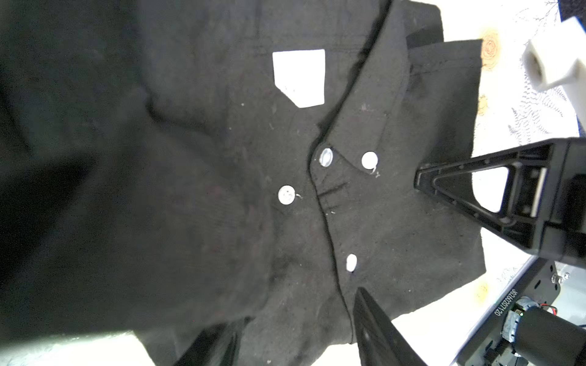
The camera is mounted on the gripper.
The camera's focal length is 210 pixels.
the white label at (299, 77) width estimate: 0.032 meters
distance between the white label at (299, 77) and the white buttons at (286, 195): 0.069 meters
